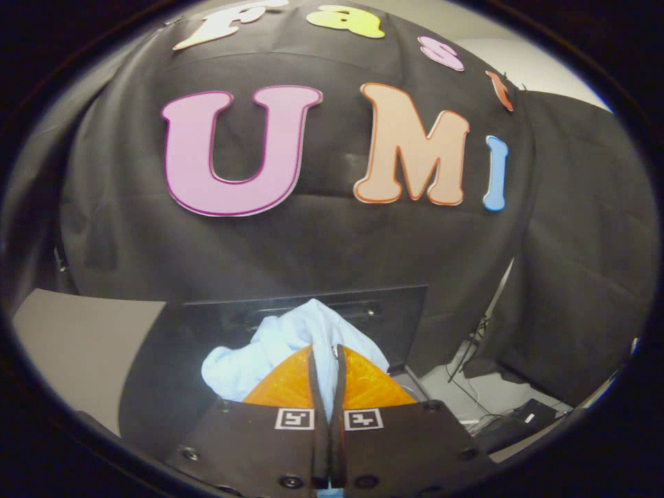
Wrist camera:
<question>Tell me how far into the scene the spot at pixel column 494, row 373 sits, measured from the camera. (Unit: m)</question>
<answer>0.93 m</answer>
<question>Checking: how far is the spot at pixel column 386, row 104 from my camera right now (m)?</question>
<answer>0.39 m</answer>
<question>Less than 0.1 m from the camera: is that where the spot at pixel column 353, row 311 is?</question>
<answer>nope</answer>
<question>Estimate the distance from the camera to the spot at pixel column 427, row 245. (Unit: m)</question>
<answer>0.55 m</answer>
